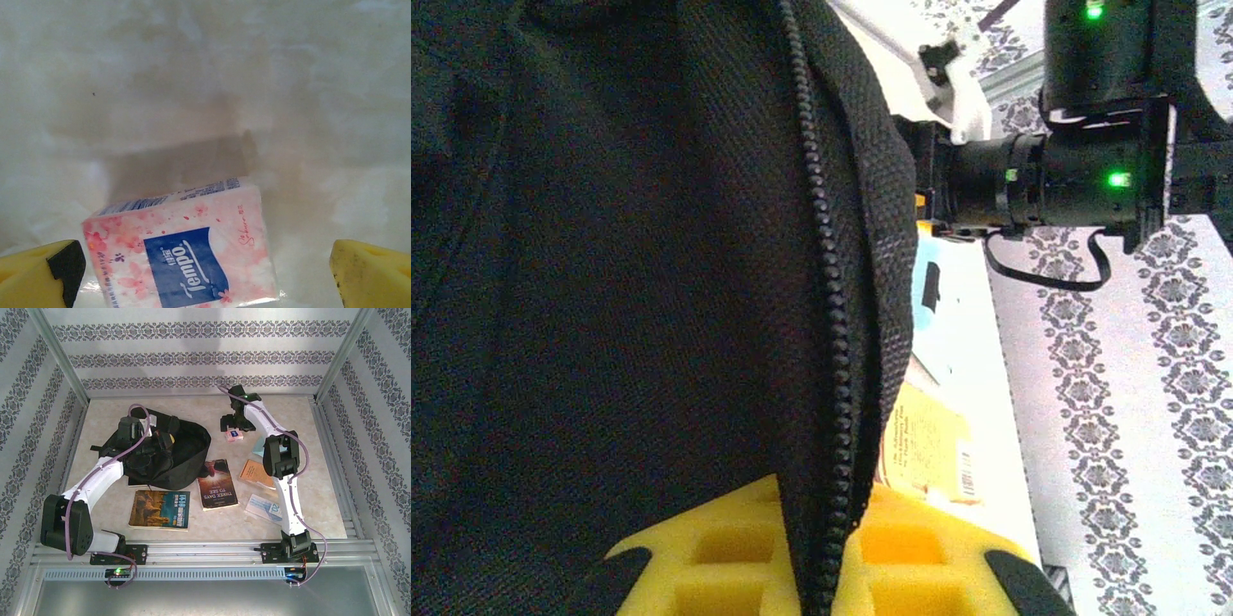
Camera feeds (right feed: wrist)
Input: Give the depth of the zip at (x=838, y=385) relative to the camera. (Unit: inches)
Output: 2.7 inches.
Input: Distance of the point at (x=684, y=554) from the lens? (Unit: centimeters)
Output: 6.3 centimeters.
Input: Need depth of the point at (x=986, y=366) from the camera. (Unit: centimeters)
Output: 65.1 centimeters.
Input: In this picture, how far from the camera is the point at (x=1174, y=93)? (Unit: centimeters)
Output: 23.8 centimeters.
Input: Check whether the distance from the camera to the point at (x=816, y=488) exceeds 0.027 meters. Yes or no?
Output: Yes.
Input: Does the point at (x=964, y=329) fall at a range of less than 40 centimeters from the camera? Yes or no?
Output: No.
